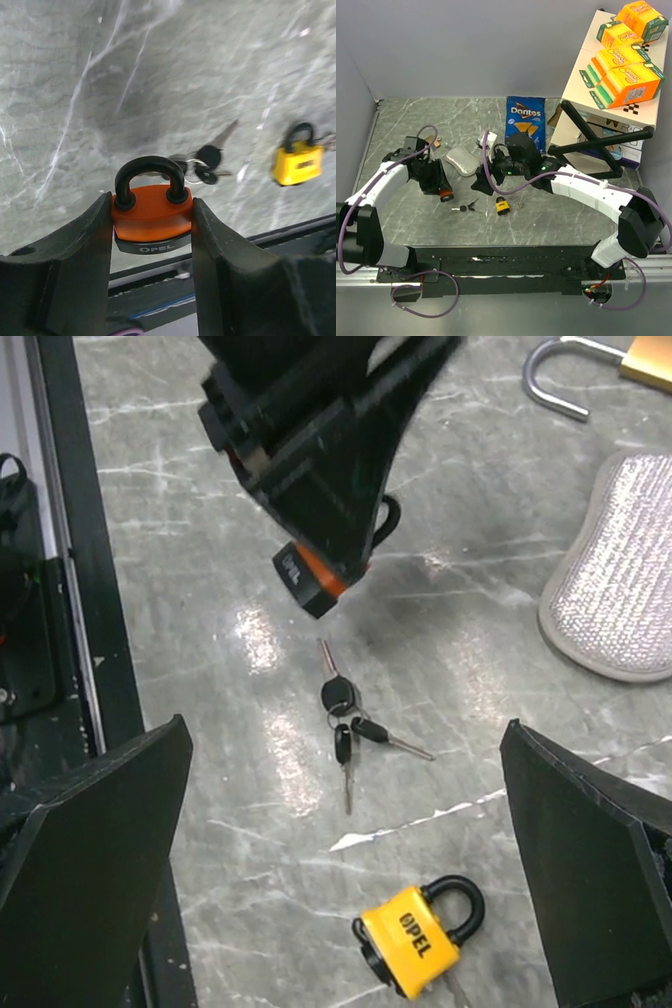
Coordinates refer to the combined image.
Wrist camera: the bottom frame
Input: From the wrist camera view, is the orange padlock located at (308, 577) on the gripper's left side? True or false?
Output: True.
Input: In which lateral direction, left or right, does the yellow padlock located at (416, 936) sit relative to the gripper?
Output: Right.
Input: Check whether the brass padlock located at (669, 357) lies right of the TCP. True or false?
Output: True.
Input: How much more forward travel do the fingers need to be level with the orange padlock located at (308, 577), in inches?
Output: Approximately 5.3 in.
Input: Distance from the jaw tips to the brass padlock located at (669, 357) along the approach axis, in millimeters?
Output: Approximately 313 mm.
